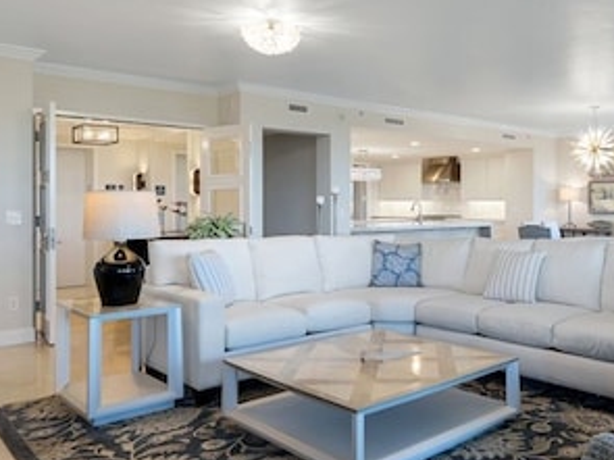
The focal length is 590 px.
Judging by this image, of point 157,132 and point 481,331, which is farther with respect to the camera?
point 157,132

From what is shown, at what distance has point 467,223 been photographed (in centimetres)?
940

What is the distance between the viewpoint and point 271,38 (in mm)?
4257

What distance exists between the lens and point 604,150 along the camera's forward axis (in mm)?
8653

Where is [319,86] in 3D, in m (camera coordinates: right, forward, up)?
(0.19, 6.82, 1.65)

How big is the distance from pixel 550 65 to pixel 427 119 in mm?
3055

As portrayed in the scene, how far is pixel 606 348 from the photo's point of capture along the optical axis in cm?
313

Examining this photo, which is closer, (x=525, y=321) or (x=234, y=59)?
(x=525, y=321)

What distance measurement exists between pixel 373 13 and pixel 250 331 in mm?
2383

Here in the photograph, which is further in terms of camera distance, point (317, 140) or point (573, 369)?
point (317, 140)

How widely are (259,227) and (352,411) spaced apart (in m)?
4.38

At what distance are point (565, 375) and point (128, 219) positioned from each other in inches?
109

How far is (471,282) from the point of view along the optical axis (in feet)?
15.2

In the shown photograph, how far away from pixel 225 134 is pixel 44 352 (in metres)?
2.64

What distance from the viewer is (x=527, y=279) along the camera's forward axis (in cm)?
413

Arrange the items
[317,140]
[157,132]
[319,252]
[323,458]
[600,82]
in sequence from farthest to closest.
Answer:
[157,132] → [317,140] → [600,82] → [319,252] → [323,458]

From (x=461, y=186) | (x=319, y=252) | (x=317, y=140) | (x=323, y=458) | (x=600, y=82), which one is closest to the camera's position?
(x=323, y=458)

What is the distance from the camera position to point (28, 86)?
5779 millimetres

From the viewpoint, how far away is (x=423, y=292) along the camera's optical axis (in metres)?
4.77

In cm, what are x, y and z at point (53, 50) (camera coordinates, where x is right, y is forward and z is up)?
(-211, 567, 156)

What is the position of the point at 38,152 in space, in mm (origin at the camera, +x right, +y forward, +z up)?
(-2266, 5801, 688)

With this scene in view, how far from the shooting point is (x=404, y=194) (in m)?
13.5

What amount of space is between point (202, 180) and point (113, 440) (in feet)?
13.0
